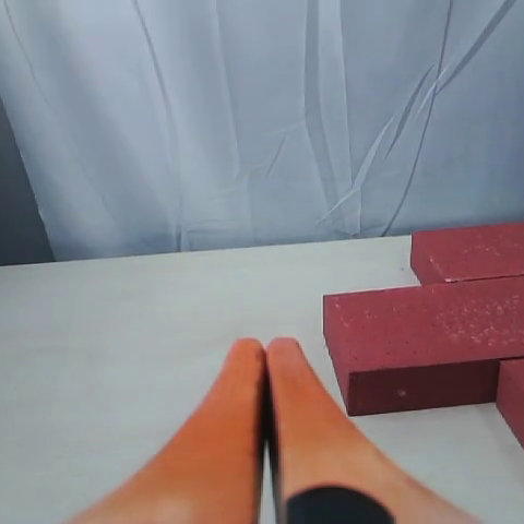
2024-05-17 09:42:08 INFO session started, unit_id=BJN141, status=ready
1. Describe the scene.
A pale, flat tabletop fills the lower part of the view, with dark red rectangular blocks grouped on the right side. A wrinkled, pale bluish sheet hangs behind the table. The orange fingers of the gripper reach in from the bottom edge.
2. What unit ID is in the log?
The unit ID in the log is BJN141.
3. left or right for the end brick at x=457, y=326
Format: JSON
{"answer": "right"}
4. Moving forward 0.59 meters along where it's aimed, does the hand stay short of the end brick at x=457, y=326? Format: JSON
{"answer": false}
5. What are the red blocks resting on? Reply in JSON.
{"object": "red blocks", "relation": "on", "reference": "pale tabletop"}
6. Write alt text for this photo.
An orange gripper points across a pale tabletop with dark red blocks on the right and a hanging sheet behind.
